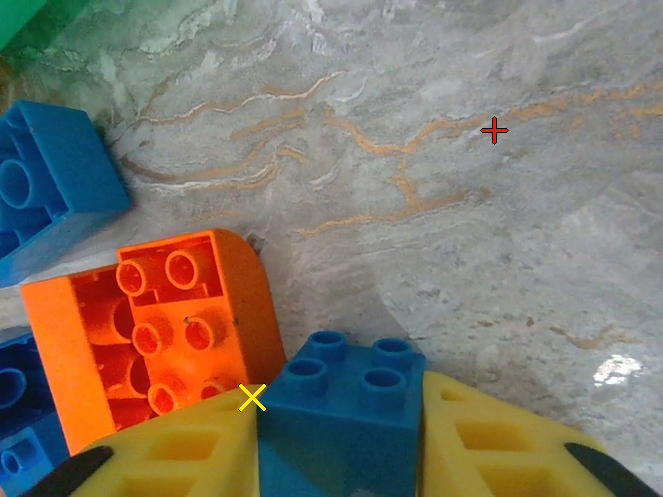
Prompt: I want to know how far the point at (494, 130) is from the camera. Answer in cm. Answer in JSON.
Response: {"result_cm": 8.7}

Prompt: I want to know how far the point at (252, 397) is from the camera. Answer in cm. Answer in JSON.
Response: {"result_cm": 8.3}

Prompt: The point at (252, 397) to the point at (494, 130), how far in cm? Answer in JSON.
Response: {"result_cm": 7.6}

